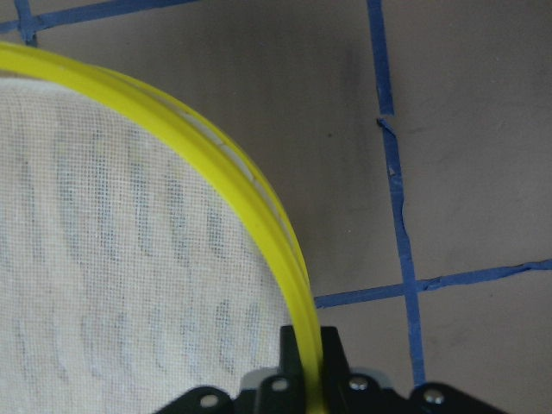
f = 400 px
Query: Can you tell me whether the spot at column 125, row 285 or the spot at column 371, row 72 is closer to the camera?
Result: The spot at column 125, row 285.
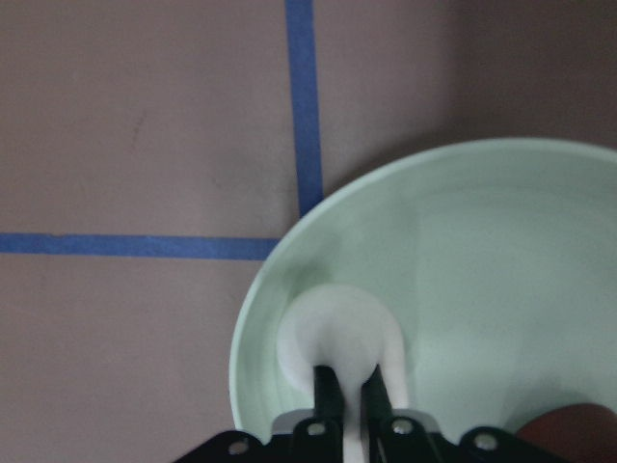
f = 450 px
Query: Can you tell me whether the spot at column 42, row 417 or the spot at column 325, row 30 is closer to the camera?
Result: The spot at column 325, row 30.
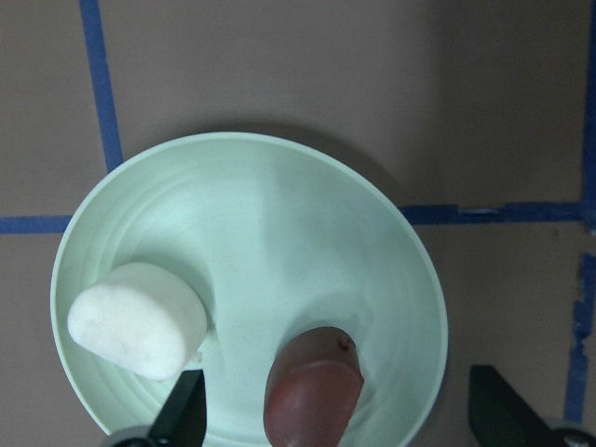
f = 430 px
Query: Can you tell me whether the spot at column 548, row 270 or the spot at column 34, row 349 is closer to the camera?
Result: The spot at column 548, row 270.
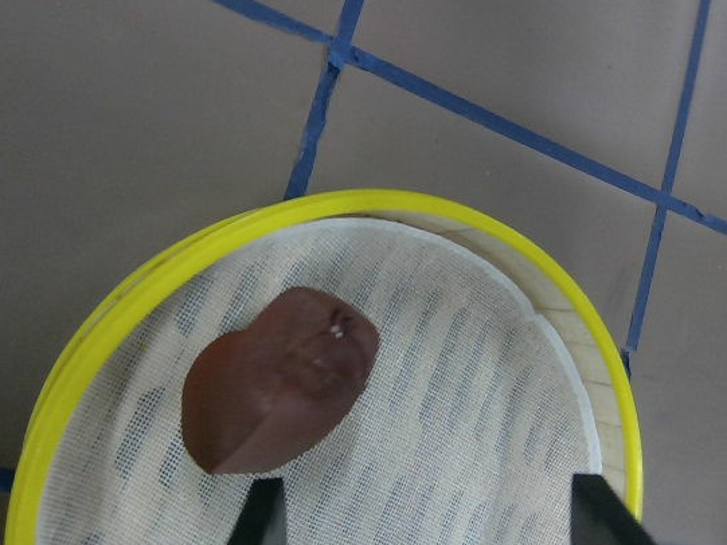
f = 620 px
Query: Can you tell me whether the spot at column 202, row 156 or the spot at column 85, row 388 is closer to the camera?
Result: The spot at column 85, row 388.
